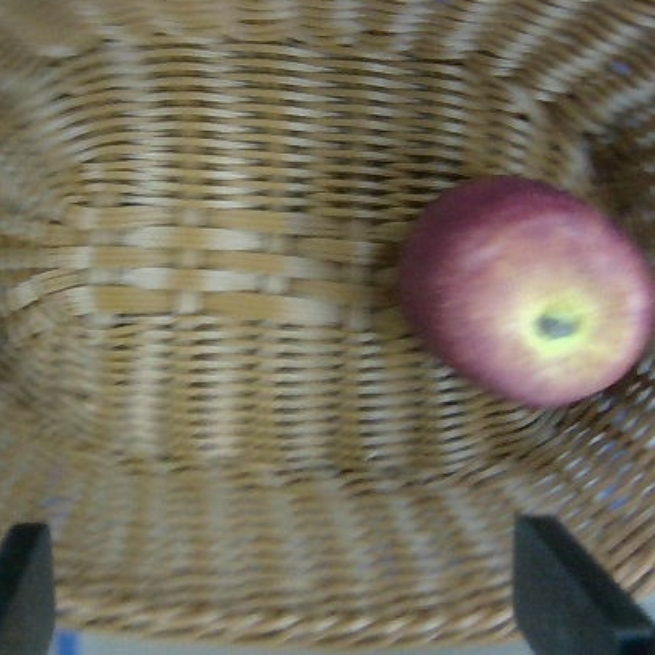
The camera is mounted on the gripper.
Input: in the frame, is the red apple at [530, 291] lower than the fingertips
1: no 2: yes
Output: 1
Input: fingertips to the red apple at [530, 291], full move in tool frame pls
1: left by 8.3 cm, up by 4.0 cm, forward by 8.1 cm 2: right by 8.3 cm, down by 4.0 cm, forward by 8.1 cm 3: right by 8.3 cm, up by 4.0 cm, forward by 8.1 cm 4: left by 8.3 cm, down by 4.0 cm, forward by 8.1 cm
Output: 3
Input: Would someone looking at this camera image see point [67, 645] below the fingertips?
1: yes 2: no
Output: 1
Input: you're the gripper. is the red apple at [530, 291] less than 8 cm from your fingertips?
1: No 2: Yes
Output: 1
